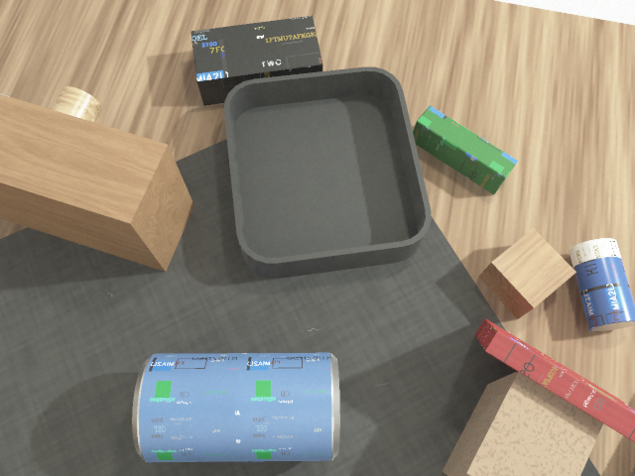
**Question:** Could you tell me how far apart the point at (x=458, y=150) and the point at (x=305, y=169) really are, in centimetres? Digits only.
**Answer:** 12

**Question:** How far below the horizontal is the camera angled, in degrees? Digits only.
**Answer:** 69

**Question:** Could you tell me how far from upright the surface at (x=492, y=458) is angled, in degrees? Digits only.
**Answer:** 90

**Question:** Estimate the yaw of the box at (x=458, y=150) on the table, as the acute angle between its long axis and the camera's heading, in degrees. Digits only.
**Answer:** 55

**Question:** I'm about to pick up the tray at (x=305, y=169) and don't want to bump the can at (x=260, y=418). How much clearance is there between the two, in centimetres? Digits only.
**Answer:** 6

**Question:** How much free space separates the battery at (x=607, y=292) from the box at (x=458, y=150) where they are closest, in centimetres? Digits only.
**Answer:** 7

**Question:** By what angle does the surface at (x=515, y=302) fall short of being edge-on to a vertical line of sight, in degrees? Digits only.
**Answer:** 0

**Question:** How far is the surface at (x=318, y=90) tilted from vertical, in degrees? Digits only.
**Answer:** 0

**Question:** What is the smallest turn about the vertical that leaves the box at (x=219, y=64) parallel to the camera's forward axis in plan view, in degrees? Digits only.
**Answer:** 78

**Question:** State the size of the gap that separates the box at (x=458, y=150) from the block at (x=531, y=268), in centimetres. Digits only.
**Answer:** 4

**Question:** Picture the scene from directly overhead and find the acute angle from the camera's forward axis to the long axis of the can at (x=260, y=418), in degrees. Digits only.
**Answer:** 87

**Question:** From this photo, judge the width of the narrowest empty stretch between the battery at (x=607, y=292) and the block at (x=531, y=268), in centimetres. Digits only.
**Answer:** 1

